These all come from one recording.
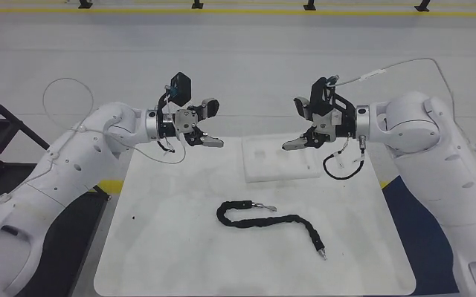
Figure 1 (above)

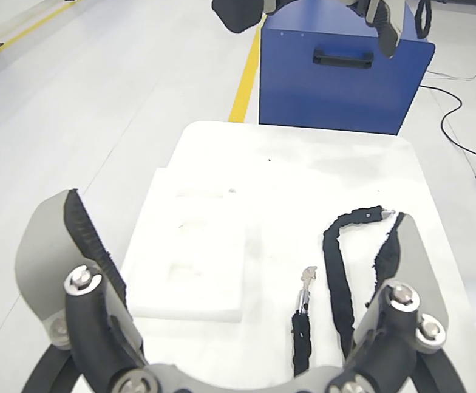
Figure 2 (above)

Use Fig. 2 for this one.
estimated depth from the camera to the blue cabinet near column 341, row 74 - 28.4 inches.
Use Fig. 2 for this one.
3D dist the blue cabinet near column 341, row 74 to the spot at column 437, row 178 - 44.1 inches.
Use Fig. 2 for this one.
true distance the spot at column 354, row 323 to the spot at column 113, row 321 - 17.9 inches.
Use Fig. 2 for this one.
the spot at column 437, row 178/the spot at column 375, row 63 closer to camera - The spot at column 375, row 63.
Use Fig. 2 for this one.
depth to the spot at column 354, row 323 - 17.4 inches.
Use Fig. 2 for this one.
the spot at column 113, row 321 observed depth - 2.9 inches.
